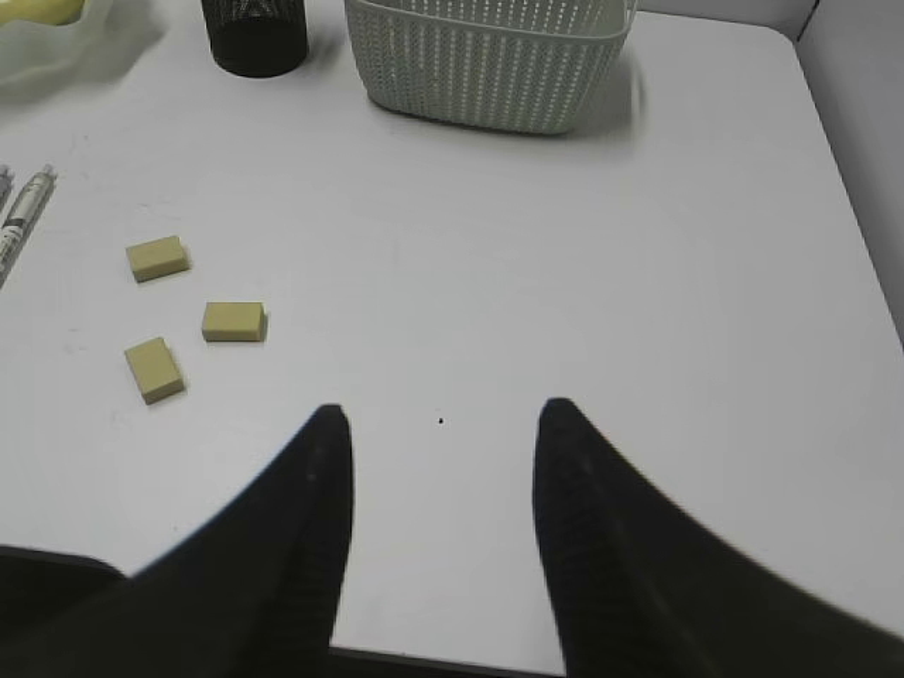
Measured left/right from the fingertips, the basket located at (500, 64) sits 1.7 in to the right.
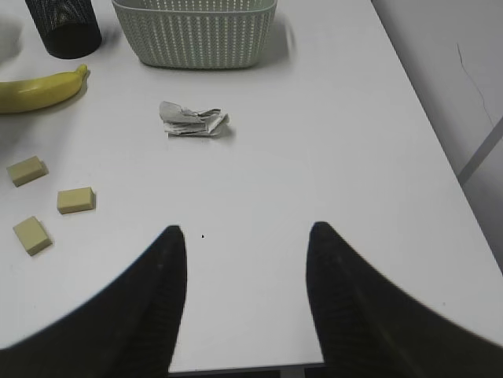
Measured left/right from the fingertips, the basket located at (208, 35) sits 1.6 in to the left.
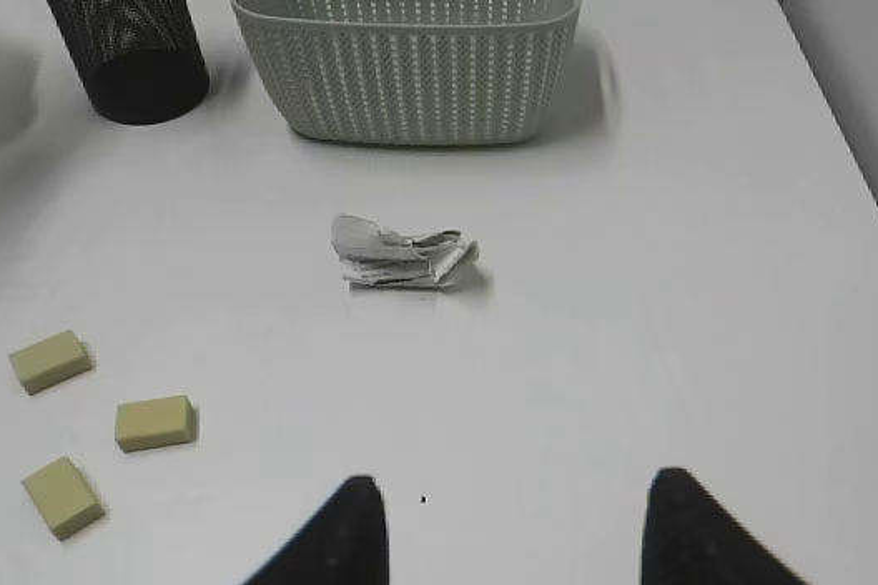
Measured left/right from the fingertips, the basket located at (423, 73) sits 1.9 in to the left.
